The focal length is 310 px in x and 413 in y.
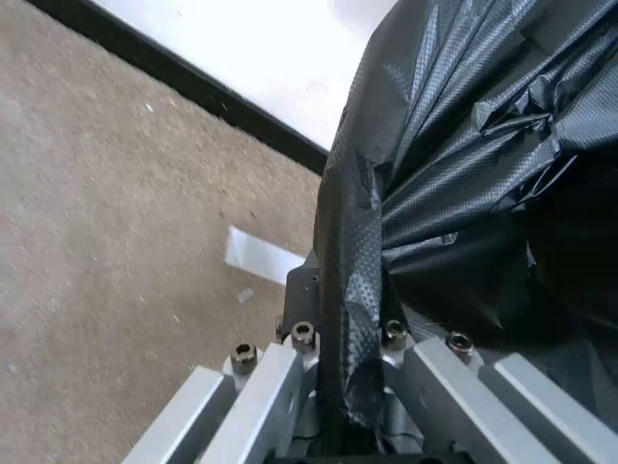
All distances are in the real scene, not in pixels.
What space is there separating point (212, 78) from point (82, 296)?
31.9cm

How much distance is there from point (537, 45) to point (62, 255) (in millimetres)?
492

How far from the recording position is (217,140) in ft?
1.85

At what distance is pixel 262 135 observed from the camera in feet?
1.98

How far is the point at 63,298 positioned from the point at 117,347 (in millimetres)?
76

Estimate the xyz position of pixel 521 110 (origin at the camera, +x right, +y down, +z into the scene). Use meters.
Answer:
(0.106, -0.046, 0.154)

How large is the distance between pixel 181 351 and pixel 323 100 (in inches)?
14.97

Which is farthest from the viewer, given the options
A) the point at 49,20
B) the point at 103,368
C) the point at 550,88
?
the point at 49,20

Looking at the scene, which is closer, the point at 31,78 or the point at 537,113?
the point at 537,113

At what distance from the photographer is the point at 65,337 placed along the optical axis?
36.8cm

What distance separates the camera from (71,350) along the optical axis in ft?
1.20

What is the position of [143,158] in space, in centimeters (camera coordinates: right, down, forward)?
(-25.5, -8.9, 48.3)

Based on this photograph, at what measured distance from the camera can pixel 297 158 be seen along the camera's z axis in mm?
635

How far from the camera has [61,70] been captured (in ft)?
1.50

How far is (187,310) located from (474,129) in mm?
408

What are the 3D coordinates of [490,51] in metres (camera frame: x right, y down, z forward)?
(0.082, -0.062, 0.139)

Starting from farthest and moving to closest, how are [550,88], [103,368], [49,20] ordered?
1. [49,20]
2. [103,368]
3. [550,88]

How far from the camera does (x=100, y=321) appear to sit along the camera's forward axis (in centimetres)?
39.0

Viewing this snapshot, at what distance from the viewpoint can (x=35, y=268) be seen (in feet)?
1.22

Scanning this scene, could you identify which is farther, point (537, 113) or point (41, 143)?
point (41, 143)

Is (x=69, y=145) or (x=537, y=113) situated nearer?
(x=537, y=113)

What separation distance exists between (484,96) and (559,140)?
0.140ft

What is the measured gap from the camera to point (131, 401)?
383mm
